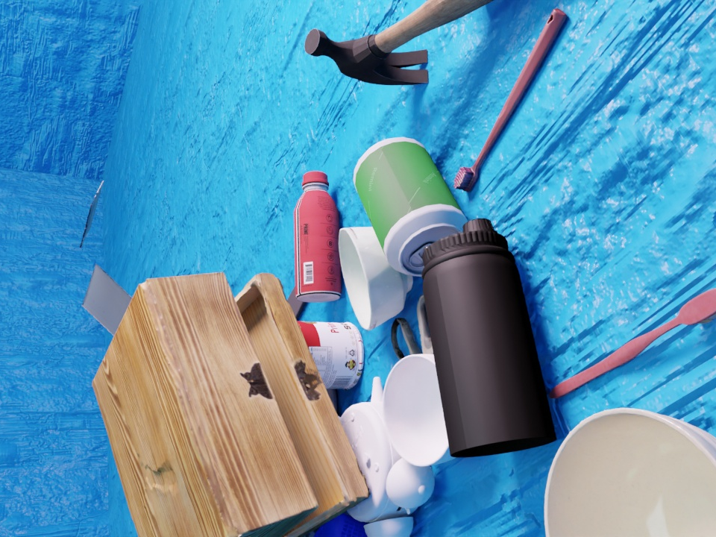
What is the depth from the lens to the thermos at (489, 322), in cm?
58.7
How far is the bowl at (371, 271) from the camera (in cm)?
75.9
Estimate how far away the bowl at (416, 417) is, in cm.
65.9
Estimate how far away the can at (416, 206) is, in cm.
70.3
